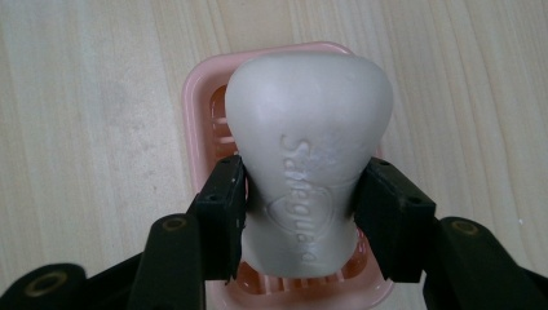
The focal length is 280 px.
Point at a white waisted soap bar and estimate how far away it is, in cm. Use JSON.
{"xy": [309, 98], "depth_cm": 7.3}
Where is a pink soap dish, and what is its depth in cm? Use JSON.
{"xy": [354, 288], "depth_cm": 12.5}
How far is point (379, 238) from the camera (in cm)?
8.0
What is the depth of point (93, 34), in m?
0.15
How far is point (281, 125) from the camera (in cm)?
7.4
